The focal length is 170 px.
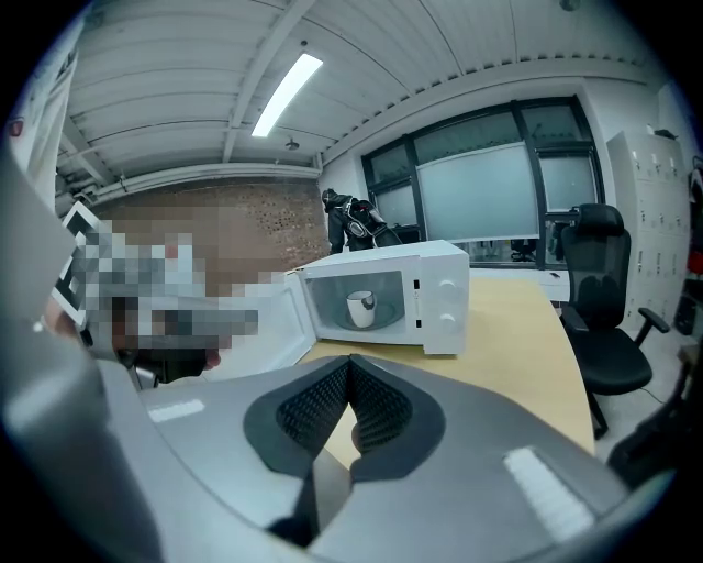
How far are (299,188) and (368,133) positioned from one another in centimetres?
177.5

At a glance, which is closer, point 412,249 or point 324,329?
point 412,249

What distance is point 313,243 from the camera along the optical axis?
354.2cm

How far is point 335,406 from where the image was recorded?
8.8cm

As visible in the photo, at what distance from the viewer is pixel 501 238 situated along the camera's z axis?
5.719 feet

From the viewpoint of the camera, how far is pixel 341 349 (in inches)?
18.80

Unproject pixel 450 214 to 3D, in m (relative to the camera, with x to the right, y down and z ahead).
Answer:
(1.438, -0.916, 2.138)

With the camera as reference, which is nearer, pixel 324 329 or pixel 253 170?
pixel 324 329

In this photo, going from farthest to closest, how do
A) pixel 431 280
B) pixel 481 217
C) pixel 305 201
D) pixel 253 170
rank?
pixel 305 201 → pixel 253 170 → pixel 481 217 → pixel 431 280

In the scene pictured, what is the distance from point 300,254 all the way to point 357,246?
217.4 cm

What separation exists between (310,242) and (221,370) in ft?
11.258

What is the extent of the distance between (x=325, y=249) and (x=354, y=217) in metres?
2.377

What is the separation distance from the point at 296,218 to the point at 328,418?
3.595m

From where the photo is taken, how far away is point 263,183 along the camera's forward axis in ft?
8.870

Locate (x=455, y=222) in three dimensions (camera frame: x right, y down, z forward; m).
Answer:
(1.493, -0.800, 2.126)

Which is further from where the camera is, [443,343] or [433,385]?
[443,343]

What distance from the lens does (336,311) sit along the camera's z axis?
62.7 centimetres

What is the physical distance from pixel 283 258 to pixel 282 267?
17.4cm

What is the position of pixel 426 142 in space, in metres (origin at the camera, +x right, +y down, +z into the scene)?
(1.164, -2.118, 2.049)

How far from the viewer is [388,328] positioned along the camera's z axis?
46.5 centimetres

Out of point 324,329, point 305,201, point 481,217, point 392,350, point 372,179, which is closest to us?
point 392,350

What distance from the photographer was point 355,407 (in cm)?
9.4

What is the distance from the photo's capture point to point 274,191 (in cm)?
286.4
